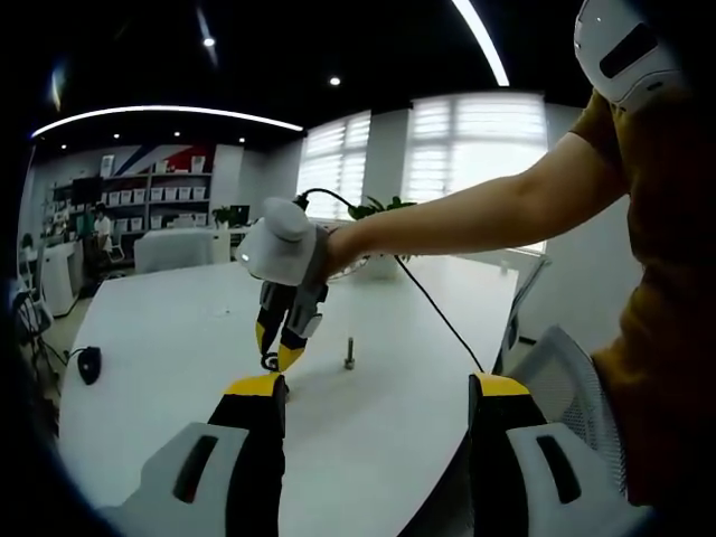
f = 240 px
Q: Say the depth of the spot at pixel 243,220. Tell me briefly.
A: From the lens, the spot at pixel 243,220 is about 287.6 centimeters away.
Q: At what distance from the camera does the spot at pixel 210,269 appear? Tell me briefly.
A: Along the camera's viewing axis, the spot at pixel 210,269 is 91.7 centimeters out.
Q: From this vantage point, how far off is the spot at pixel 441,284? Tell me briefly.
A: The spot at pixel 441,284 is at a depth of 107.4 centimeters.
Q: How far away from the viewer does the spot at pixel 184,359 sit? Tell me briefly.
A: Relative to the camera, the spot at pixel 184,359 sits at a depth of 31.8 centimeters.
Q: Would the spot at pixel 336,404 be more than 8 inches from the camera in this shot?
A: Yes.
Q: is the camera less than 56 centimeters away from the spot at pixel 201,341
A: Yes.
